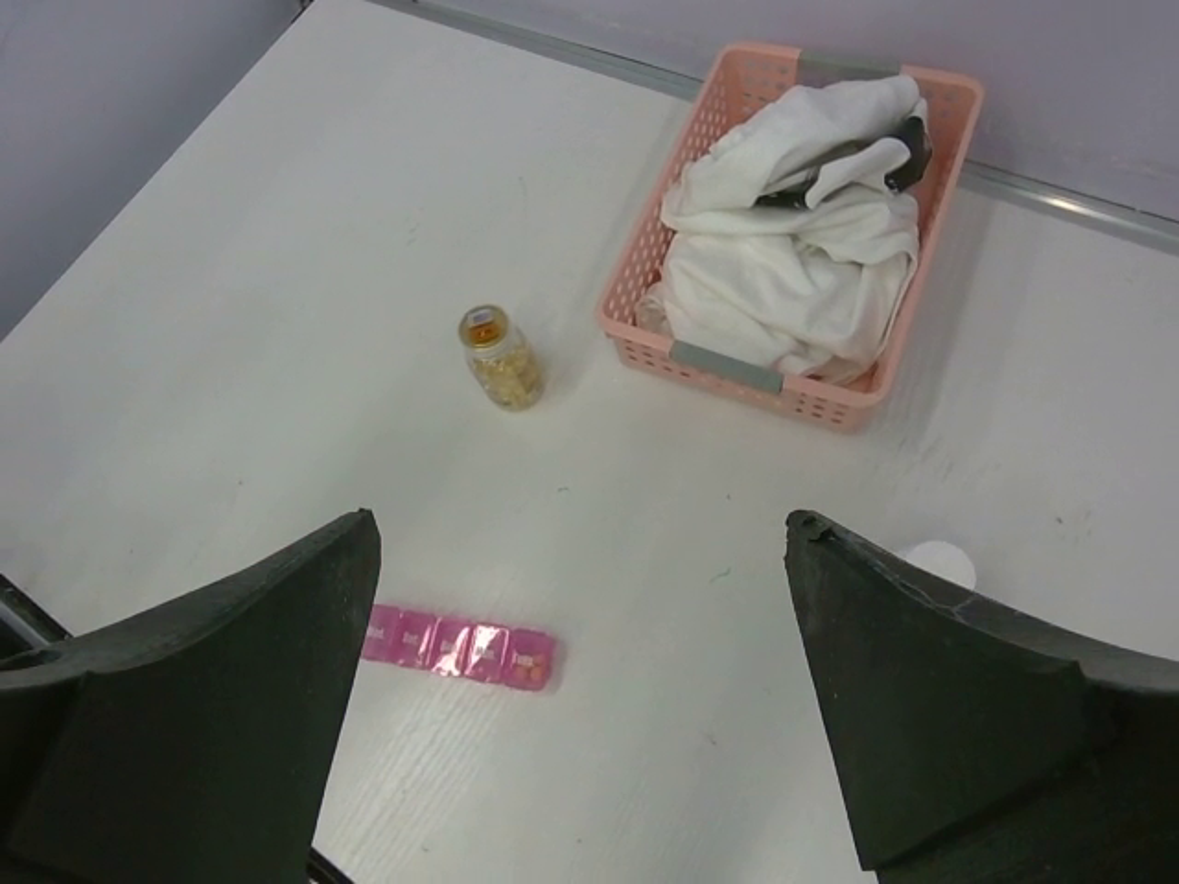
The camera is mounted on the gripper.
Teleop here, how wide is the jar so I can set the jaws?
44 mm
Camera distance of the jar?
525 mm
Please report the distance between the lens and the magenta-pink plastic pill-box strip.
510 mm
